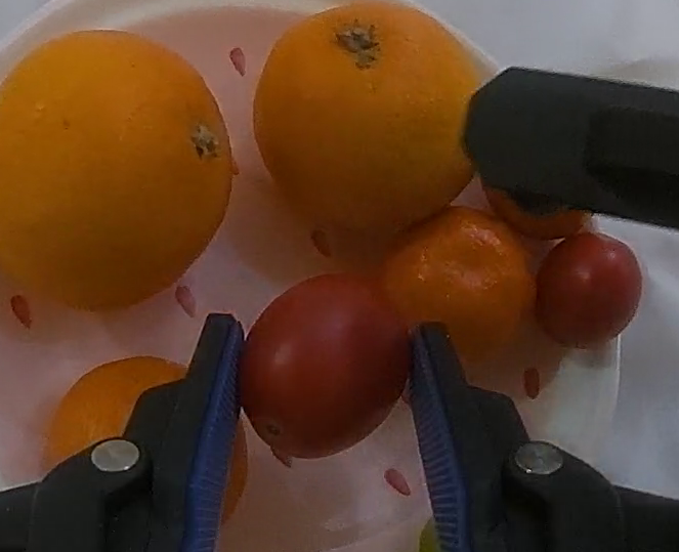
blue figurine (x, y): Not in this picture
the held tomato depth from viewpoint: 11.0 centimetres
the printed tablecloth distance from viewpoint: Not in view
